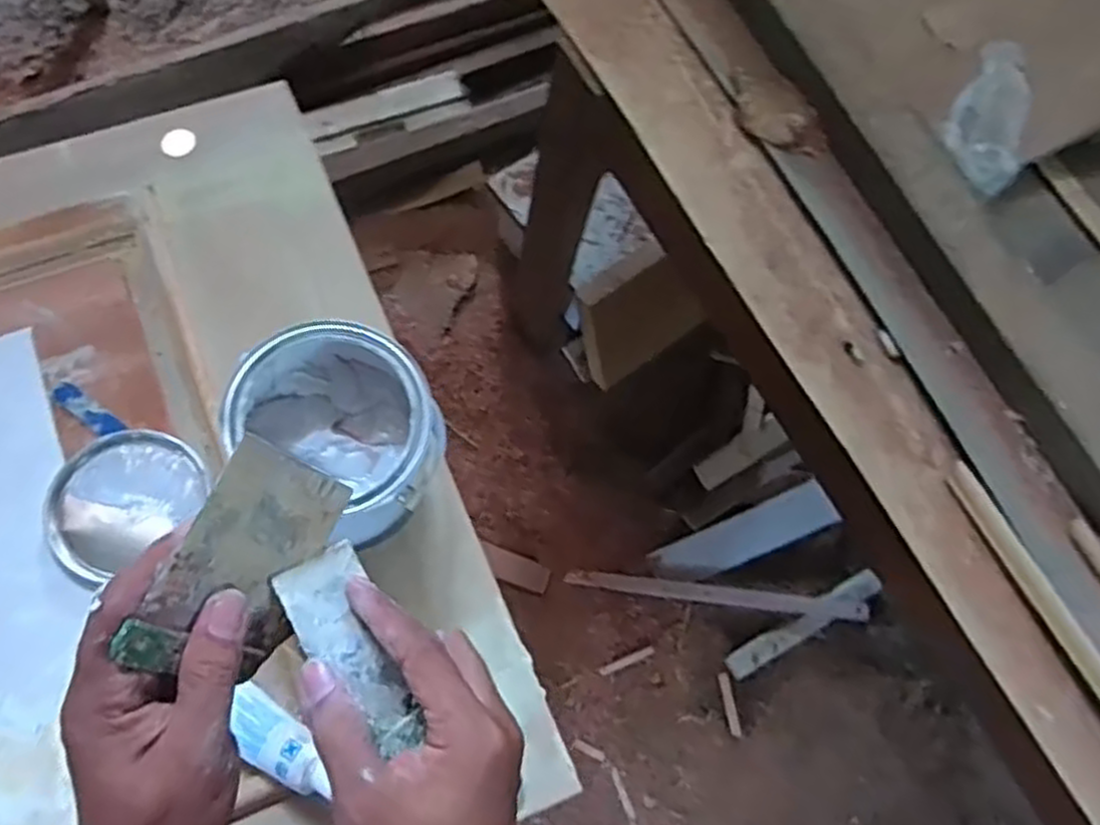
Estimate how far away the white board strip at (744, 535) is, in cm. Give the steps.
Endpoints: (660, 575), (828, 498)
Real size ≈ 34.1 cm
Size in pixels = √((828 − 660)² + (575 − 498)²) = 185 px
Focal length ≈ 780 px
Depth = focal length × real size / size in pixels = 780 × 34.1 / 185 = 143.8 cm
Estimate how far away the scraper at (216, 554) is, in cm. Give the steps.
Endpoints: (309, 464), (169, 677)
Real size ≈ 11.5 cm
Size in pixels = √((309 − 169)² + (677 − 464)²) = 255 px
Depth = focal length × real size / size in pixels = 780 × 11.5 / 255 = 35.2 cm
